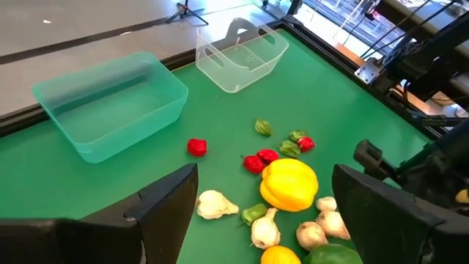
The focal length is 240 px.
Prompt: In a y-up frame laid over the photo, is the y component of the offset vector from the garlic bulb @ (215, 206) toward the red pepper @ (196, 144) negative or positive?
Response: Positive

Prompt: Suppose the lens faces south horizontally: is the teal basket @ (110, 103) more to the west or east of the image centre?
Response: East

